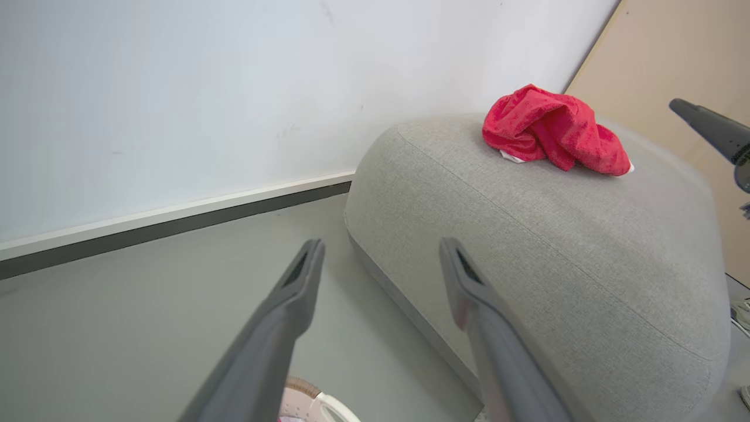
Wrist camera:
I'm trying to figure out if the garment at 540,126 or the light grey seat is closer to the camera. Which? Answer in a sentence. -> The light grey seat is nearer.
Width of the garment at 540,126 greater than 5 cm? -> yes
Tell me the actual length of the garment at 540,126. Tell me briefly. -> Around 19.2 cm, longest side.
